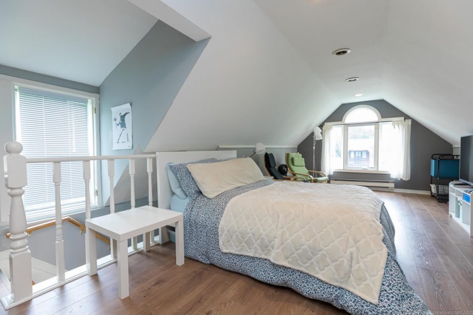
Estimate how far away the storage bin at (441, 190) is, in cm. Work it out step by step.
Edges: (430, 189), (448, 189)
Physical span ≈ 33.8 cm
Apparent span = 448 − 430 = 18 px
Focal length ≈ 220 px
Distance from the camera = focal length × physical span / apparent span = 220 × 33.8 / 18 = 413.1 cm
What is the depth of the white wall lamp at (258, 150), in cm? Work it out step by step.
Edges: (249, 155), (265, 150)
Physical span ≈ 30.5 cm
Apparent span = √((265 − 249)² + (155 − 150)²) = 17 px
Distance from the camera = focal length × physical span / apparent span = 220 × 30.5 / 17 = 394.7 cm
